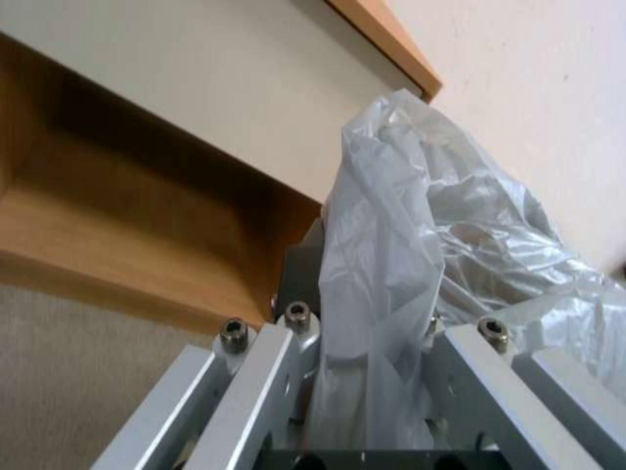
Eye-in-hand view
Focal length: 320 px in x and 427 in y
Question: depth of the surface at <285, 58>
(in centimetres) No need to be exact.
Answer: About 29 centimetres from the camera.

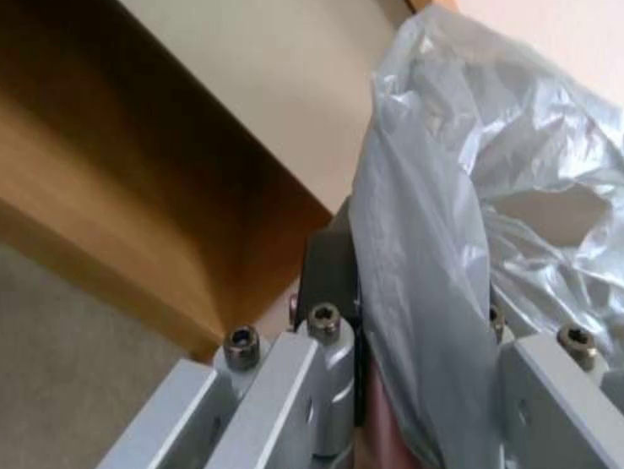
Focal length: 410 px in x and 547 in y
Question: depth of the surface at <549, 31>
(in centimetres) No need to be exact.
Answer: About 65 centimetres from the camera.

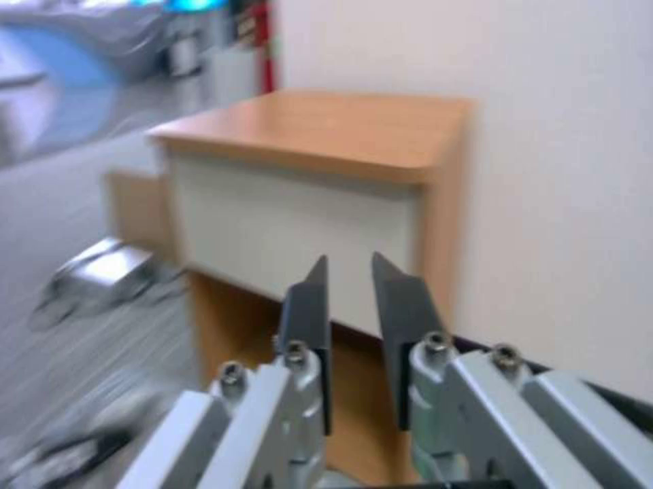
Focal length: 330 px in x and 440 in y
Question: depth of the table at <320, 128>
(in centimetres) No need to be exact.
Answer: About 44 centimetres from the camera.

